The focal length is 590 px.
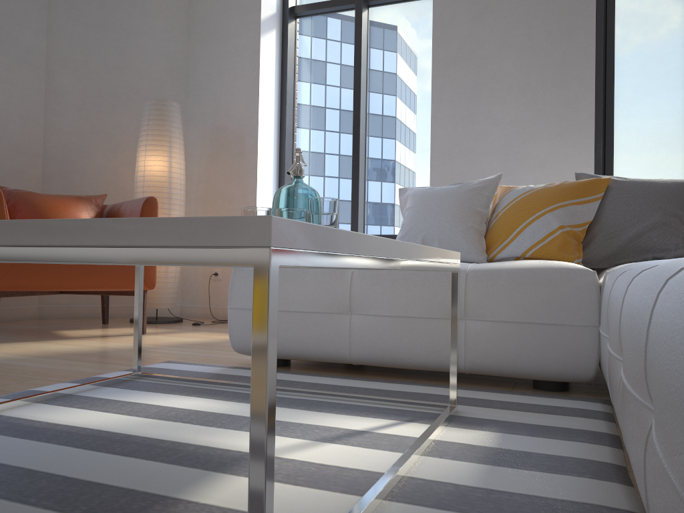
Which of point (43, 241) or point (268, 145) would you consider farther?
point (268, 145)

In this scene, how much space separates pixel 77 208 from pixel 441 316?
2475 millimetres

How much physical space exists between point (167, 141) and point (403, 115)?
5.68 ft

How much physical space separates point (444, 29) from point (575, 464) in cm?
334

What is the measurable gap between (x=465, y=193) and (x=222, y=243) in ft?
7.26

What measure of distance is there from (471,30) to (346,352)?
2.62m

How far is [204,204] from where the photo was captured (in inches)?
179

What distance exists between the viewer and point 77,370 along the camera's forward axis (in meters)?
2.19

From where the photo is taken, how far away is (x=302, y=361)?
251cm

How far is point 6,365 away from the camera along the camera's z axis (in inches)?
89.7

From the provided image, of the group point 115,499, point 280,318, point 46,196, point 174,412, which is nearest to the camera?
point 115,499

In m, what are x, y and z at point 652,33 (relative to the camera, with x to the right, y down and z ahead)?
(2.04, -1.46, 3.88)

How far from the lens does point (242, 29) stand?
4476mm

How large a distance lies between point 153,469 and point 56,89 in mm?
3946

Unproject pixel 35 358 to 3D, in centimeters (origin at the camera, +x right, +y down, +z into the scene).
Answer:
(-127, 42, 245)

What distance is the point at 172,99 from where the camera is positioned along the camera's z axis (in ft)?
15.1

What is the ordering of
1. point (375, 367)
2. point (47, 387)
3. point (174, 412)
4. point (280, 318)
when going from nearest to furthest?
point (174, 412) < point (47, 387) < point (280, 318) < point (375, 367)

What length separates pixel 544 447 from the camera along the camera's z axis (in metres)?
1.28

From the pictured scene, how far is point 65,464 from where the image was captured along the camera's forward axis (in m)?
1.12

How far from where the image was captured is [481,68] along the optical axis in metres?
3.81

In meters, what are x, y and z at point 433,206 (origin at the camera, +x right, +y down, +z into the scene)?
(0.42, -0.23, 2.72)

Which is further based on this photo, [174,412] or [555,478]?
[174,412]

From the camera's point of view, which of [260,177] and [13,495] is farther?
[260,177]
